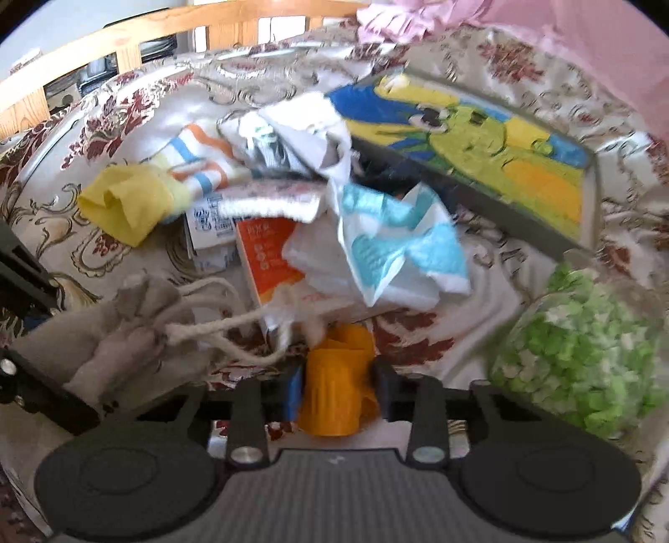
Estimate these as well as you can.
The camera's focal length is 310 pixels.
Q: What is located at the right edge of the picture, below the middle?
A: A clear bag of chopped green pieces
Q: Report the depth value at the orange-and-white carton near (x=268, y=259). (Unit: cm) Answer in a sentence.
A: The camera sees the orange-and-white carton near (x=268, y=259) at a depth of 17.6 centimetres.
Q: Depth of the surface at (x=474, y=313) from the viewer, in cm? Answer in a sentence.
A: The range from the camera to the surface at (x=474, y=313) is 20.6 centimetres.
Q: Work out how far the painted picture board near (x=481, y=146) is from the camera's viewpoint. (Unit: cm) Answer in a sentence.
A: Along the camera's viewing axis, the painted picture board near (x=481, y=146) is 34.7 centimetres out.
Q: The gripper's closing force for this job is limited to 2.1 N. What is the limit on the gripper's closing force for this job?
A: 2.1 N
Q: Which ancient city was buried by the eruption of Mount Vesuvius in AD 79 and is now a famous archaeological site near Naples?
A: The city was Pompeii.
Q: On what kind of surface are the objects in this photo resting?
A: They are resting on a shiny, pale fabric with a dark red floral pattern.
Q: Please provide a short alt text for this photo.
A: A black robotic gripper reaches towards an orange plastic object among assorted items on a patterned bedspread.
Q: Please identify which of the surface at (x=575, y=158) and the surface at (x=160, y=288) is nearest the camera. Answer in a sentence.
A: Of the two, the surface at (x=575, y=158) and the surface at (x=160, y=288), the one nearest the camera is the surface at (x=160, y=288).
